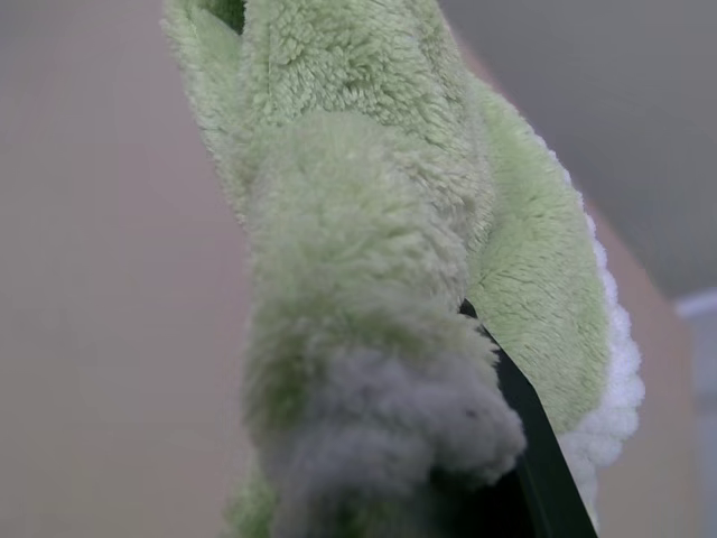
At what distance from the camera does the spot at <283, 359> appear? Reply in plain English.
Measured from the camera, the spot at <283, 359> is 6.4 cm away.
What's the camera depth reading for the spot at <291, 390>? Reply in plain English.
The z-distance from the camera to the spot at <291, 390> is 6.3 cm.
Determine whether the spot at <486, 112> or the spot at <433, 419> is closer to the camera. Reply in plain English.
From the camera's viewpoint, the closer of the spot at <486, 112> and the spot at <433, 419> is the spot at <433, 419>.
